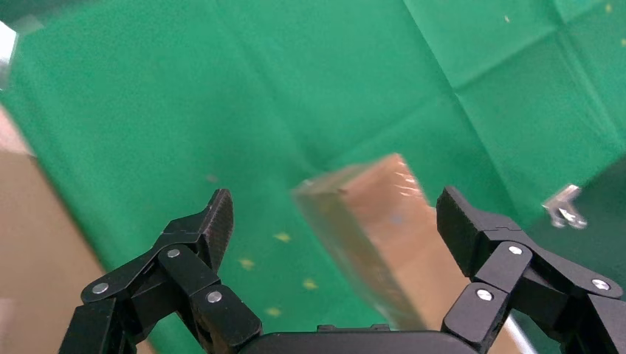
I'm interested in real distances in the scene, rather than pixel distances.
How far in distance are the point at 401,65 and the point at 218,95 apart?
0.943 feet

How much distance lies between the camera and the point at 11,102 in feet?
1.150

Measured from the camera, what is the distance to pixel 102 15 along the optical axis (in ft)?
1.258

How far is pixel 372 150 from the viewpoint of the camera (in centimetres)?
49.1

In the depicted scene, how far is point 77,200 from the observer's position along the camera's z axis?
0.375 meters

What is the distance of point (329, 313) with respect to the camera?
18.62 inches

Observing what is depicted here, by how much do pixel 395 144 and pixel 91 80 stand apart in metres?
0.417

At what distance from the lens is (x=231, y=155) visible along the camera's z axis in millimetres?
433

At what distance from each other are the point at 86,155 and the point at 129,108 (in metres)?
0.075

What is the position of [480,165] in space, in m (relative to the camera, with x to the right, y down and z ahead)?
(0.288, -0.027, 0.553)

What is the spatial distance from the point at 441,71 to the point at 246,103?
1.073 feet

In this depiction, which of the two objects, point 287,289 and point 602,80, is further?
point 602,80

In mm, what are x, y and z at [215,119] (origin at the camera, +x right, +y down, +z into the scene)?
(-131, -82, 425)

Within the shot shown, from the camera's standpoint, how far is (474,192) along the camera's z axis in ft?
1.794

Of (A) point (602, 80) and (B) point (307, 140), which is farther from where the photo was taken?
(A) point (602, 80)

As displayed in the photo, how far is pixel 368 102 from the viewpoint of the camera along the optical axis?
491mm
